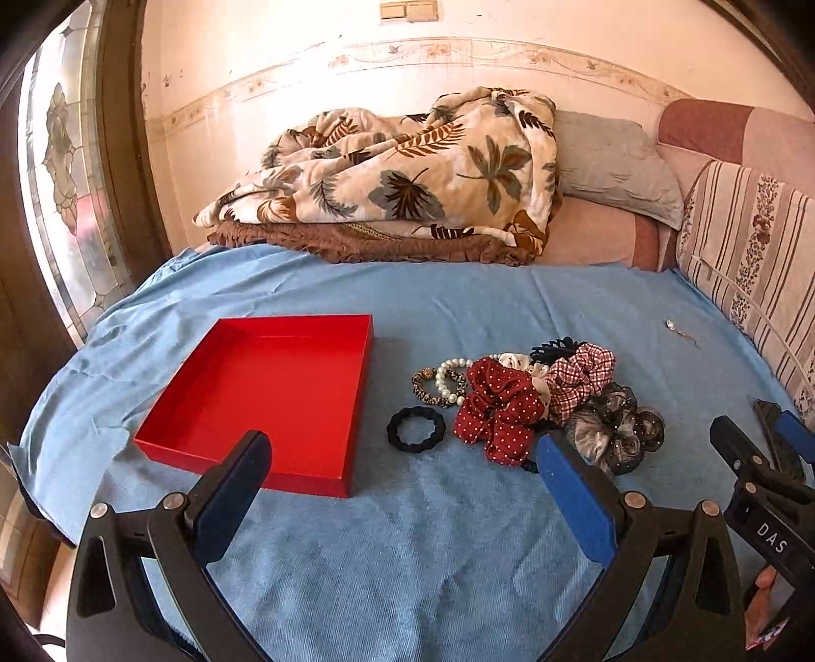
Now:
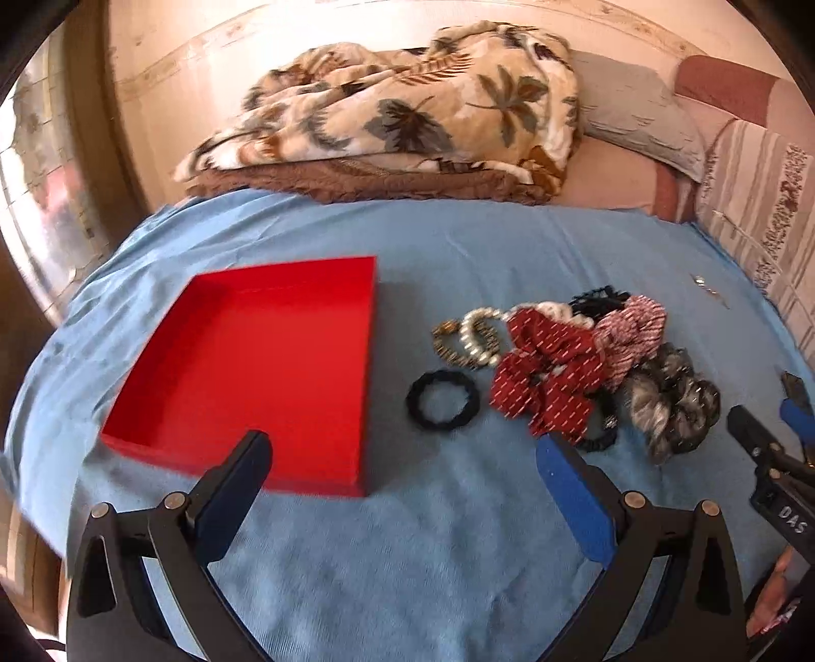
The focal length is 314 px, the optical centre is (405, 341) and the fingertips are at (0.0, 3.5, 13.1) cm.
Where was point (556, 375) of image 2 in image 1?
[503, 410]
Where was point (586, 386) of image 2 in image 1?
[527, 418]
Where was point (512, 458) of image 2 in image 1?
[467, 475]
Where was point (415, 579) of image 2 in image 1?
[382, 561]
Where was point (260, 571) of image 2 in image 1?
[260, 550]
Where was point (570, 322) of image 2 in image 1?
[525, 369]
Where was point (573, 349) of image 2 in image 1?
[514, 389]
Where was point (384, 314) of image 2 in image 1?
[375, 363]
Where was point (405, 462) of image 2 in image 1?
[382, 474]
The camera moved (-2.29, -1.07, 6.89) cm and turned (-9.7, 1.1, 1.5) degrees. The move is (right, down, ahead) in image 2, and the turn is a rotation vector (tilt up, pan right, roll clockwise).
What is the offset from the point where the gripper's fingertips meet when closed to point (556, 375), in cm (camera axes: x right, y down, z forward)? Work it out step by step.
In image 1: (503, 410)
Lens distortion: too large to triangulate
Estimated depth ≈ 19.5 cm
Right of the camera ≈ 10.3 cm
Down from the camera ≈ 2.3 cm
Offset = (right, down, depth) - fingertips = (10.3, 2.3, 19.5) - (0.0, 3.5, 13.1) = (10.3, -1.2, 6.4) cm
If I closed now, would that point be between the fingertips? no
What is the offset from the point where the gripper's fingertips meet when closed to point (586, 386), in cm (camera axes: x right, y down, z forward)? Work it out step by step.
In image 1: (527, 418)
Lens distortion: too large to triangulate
Estimated depth ≈ 18.3 cm
Right of the camera ≈ 12.1 cm
Down from the camera ≈ 3.0 cm
Offset = (right, down, depth) - fingertips = (12.1, 3.0, 18.3) - (0.0, 3.5, 13.1) = (12.1, -0.5, 5.2) cm
If I closed now, would that point be between the fingertips? no
